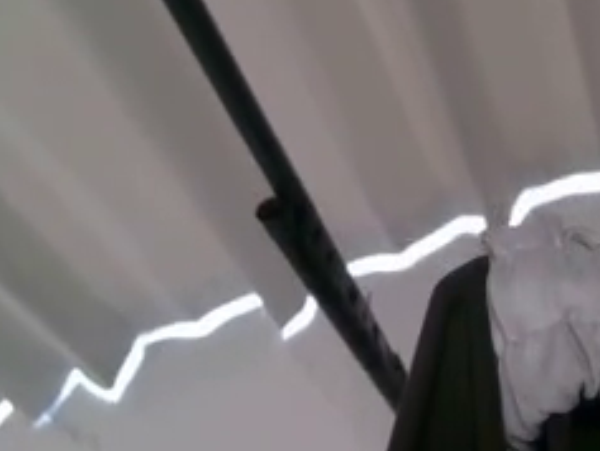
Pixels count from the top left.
The range from the camera to the surface at (279,386) is 1.5m.
From where the picture was taken, the surface at (418,181) is about 1.5m away.
The estimated depth of the surface at (284,62) from the camera is 1.3m.
From the viewpoint of this photo, the surface at (406,130) is 1.4m away.
The real-world distance between the surface at (373,59) and the surface at (279,386) is approximately 0.6m.
The distance between the lens and the surface at (340,383) is 1.4m.
